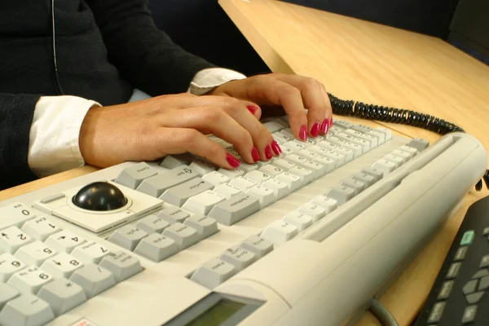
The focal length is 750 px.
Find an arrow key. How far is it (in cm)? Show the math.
Position in the image: (61, 266)
Endpoints: (41, 267), (82, 263)
Span in pixels = sqrt((82 - 41)^2 + (267 - 263)^2) = 41 px
Real span ≈ 1.9 cm
Distance from the camera = focal length * real span / span in pixels = 750 * 1.9 / 41 = 34.8 cm
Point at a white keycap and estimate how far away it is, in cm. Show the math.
Position in the image: (62, 295)
Endpoints: (37, 294), (85, 297)
Span in pixels = sqrt((85 - 37)^2 + (297 - 294)^2) = 48 px
Real span ≈ 2.1 cm
Distance from the camera = focal length * real span / span in pixels = 750 * 2.1 / 48 = 32.8 cm
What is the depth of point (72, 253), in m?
0.35
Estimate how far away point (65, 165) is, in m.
0.48
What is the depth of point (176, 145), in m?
0.46
